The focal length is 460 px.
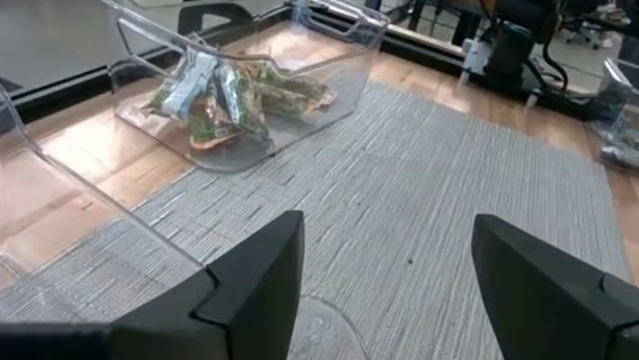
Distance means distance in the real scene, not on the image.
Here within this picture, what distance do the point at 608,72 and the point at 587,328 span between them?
0.667 m

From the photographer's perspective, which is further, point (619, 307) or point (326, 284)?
point (326, 284)

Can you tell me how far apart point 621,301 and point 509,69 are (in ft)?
2.228

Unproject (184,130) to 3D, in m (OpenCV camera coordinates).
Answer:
(-0.116, -0.043, 0.403)

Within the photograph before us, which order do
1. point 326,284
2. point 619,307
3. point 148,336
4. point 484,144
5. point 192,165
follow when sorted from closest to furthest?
point 148,336, point 619,307, point 326,284, point 192,165, point 484,144

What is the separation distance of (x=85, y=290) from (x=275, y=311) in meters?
0.226

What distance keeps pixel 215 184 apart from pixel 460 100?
0.395 metres

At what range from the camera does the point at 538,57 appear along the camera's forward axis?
722 millimetres

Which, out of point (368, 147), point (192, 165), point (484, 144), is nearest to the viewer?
point (192, 165)

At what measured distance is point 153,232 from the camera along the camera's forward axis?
303 millimetres

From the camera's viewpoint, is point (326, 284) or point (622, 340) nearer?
point (622, 340)

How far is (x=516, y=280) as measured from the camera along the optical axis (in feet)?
0.275

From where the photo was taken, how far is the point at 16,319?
0.244 m

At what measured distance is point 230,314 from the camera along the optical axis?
0.063 metres

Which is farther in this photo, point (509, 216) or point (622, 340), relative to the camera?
point (509, 216)

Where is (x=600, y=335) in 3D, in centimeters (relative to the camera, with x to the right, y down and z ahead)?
(3.9, 2.2, 6.1)

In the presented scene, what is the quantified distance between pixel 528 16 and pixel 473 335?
495 mm

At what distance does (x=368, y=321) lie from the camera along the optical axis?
0.281 m

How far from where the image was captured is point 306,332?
267mm

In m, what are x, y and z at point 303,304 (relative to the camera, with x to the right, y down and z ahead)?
(-0.009, 0.076, 0.284)

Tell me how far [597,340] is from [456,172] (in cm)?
40.2

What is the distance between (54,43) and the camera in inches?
98.89

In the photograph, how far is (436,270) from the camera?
0.328 metres
